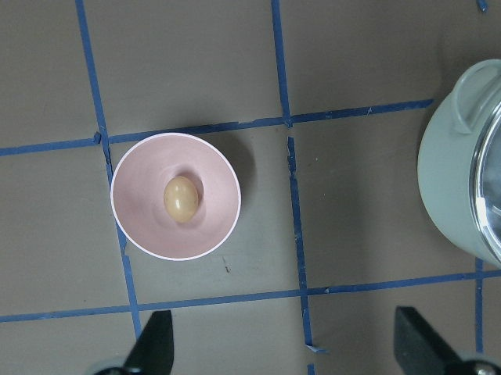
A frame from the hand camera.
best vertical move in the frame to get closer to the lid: up
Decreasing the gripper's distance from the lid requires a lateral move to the right.
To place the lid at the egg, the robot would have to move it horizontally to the left in the image.
